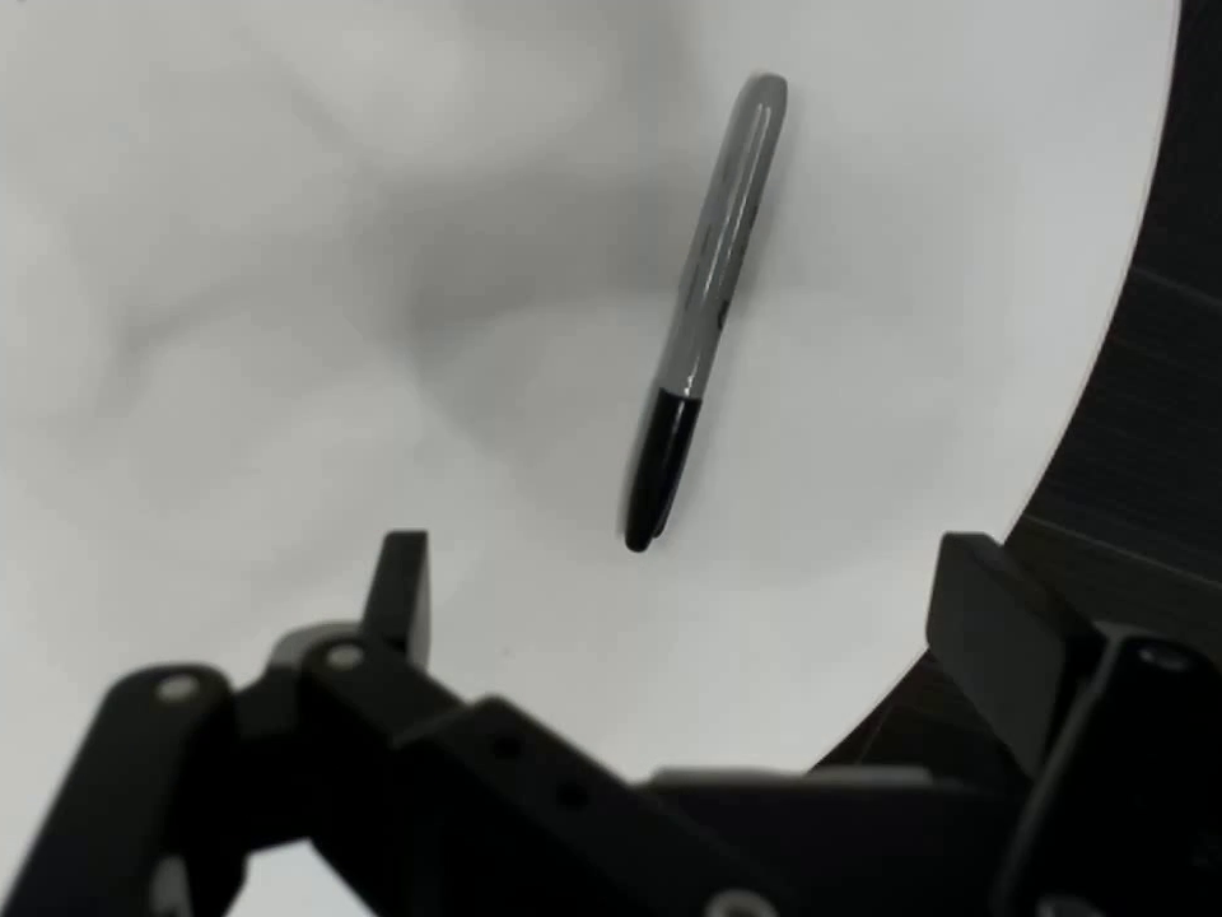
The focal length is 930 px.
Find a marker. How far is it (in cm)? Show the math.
Position in the image: (764, 97)
Endpoints: (632, 549), (768, 74)
Apparent size = sqrt((768 - 632)**2 + (549 - 74)**2) = 494 px
Real size ~ 13.8 cm
Distance from the camera = focal length * real size / apparent size = 930 * 13.8 / 494 = 26.0 cm
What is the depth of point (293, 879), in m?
0.341
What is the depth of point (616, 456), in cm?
28.3
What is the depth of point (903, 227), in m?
0.260
